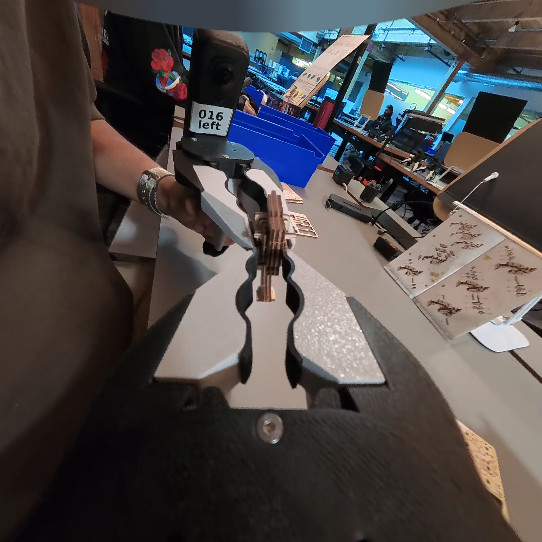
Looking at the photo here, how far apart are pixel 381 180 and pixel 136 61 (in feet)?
7.333

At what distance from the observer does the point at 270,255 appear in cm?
14.2

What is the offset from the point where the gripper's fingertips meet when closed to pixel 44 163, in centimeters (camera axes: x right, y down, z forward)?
(-18.6, -7.3, 3.4)

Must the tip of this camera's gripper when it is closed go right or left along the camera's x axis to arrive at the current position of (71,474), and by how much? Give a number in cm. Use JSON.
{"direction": "left", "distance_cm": 4.0}

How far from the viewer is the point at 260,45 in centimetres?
498.1

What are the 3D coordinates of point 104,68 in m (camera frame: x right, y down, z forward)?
(-0.746, -0.904, 1.017)

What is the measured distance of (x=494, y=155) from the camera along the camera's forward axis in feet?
1.406

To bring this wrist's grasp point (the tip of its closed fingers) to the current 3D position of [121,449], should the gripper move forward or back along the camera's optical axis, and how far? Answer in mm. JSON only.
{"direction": "back", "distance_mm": 106}

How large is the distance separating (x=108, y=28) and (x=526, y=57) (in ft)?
26.908

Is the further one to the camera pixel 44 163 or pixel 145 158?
pixel 145 158

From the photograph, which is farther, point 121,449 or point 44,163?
point 44,163

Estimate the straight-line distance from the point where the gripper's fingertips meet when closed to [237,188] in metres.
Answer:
0.116

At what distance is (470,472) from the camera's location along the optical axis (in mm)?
47

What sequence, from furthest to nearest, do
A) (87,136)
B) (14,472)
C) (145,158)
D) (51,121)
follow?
(145,158)
(87,136)
(51,121)
(14,472)

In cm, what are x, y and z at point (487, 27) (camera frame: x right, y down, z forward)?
(467.2, -525.7, 491.0)

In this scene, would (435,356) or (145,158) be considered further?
(435,356)

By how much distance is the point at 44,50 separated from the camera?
6.55 inches

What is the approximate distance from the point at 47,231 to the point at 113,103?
1023 millimetres

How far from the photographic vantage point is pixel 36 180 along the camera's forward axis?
181mm

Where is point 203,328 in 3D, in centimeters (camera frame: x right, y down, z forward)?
(-2.3, 2.0, 7.9)

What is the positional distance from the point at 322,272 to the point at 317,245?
0.272 feet

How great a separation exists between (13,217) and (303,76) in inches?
61.77

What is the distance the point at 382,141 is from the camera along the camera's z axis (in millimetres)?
2380

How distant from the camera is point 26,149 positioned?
0.145 metres

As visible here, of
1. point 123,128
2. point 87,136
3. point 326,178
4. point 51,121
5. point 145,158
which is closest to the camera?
point 51,121

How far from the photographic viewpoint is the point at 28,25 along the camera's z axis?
0.508 ft

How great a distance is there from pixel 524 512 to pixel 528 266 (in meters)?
0.290
